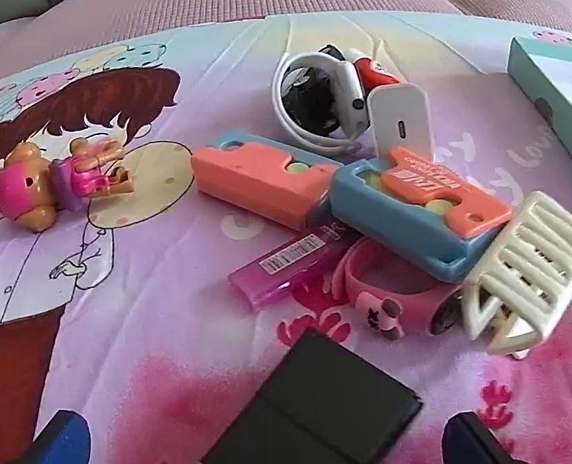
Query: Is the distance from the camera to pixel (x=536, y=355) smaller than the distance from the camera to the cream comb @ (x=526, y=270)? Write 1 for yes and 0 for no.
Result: 0
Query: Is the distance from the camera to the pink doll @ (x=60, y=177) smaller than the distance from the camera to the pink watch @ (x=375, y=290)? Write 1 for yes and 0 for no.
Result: 0
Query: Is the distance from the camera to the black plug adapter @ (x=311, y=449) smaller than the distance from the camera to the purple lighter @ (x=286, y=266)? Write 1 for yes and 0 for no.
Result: 1
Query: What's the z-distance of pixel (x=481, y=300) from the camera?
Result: Looks like 13.0 centimeters.
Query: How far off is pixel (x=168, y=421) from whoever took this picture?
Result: About 12.7 centimeters from the camera.
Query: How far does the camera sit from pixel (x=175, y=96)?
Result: The camera is 27.1 centimeters from pixel (x=175, y=96).
